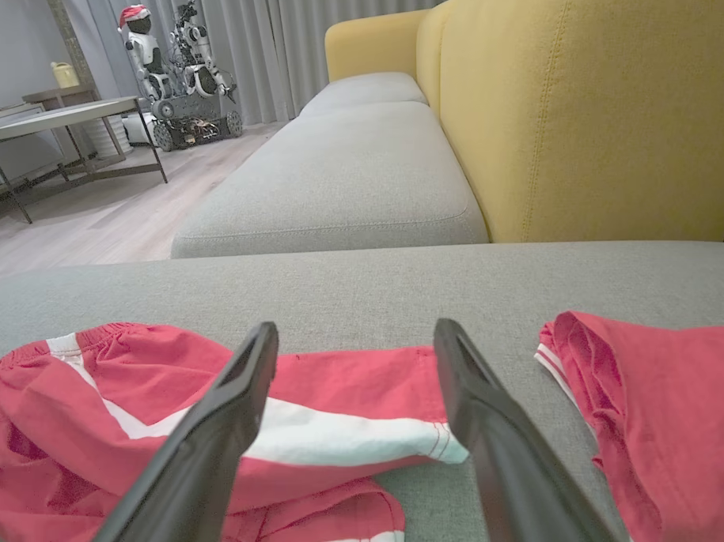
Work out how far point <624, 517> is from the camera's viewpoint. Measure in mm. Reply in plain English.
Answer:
In camera coordinates, point <624, 517> has a depth of 175 millimetres.
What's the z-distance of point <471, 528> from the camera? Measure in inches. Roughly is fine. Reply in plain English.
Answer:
Along the camera's viewing axis, point <471, 528> is 7 inches out.
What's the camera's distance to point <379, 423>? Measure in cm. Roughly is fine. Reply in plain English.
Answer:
From the viewpoint of this photo, point <379, 423> is 20 centimetres away.
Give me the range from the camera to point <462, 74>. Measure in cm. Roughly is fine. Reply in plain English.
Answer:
Measured from the camera, point <462, 74> is 95 centimetres away.
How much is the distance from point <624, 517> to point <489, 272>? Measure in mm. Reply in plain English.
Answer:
The vector from point <624, 517> to point <489, 272> has a length of 246 millimetres.
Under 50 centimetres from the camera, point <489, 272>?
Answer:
yes
